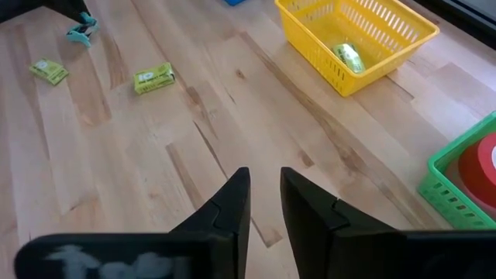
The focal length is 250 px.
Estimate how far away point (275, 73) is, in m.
0.329
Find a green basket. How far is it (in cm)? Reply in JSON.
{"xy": [460, 211], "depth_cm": 20.0}
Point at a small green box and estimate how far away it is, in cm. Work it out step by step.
Pixel: (152, 78)
Endpoints: (135, 85), (173, 71)
Apparent size = √((173 − 135)² + (85 − 71)²) = 40 px
True size ≈ 5.3 cm
Distance from the camera = focal length × true size ÷ apparent size = 250 × 5.3 ÷ 40 = 33.1 cm
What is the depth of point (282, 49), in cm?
34.7
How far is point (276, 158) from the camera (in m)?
0.274
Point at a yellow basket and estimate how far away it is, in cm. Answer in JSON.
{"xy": [386, 30], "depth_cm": 30.7}
